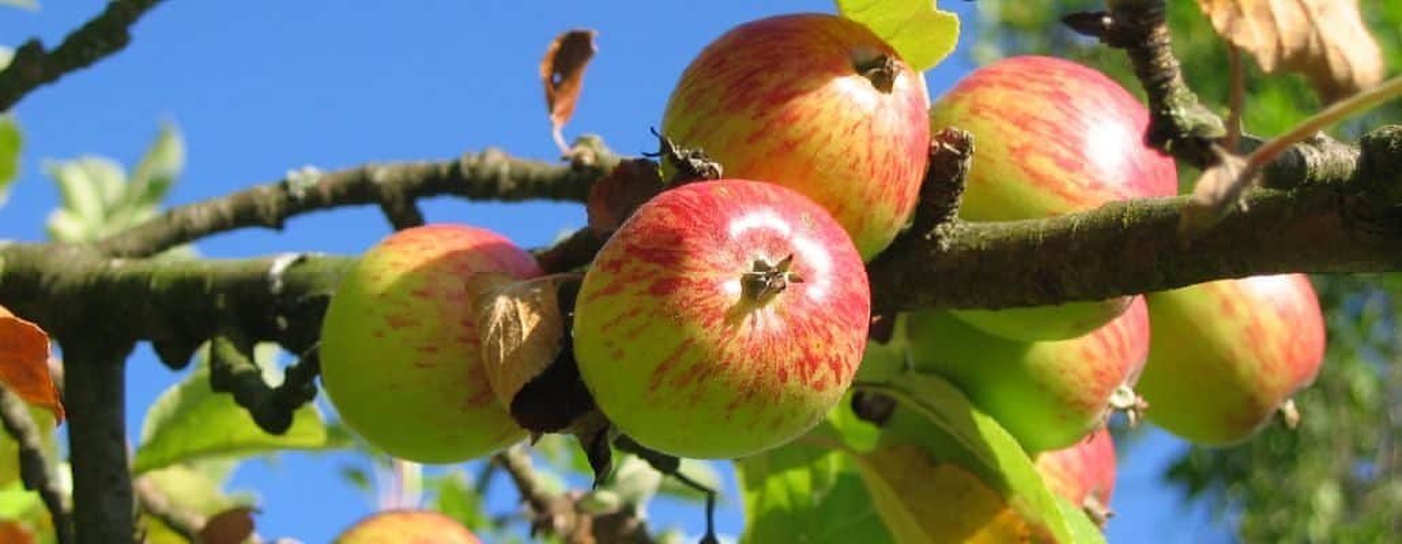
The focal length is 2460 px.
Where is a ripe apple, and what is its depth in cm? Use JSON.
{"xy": [722, 320], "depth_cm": 52.1}
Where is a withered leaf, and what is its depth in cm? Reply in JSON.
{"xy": [517, 327], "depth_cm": 55.3}
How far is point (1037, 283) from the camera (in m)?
0.574
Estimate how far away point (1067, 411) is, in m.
0.675
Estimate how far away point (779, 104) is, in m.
0.580
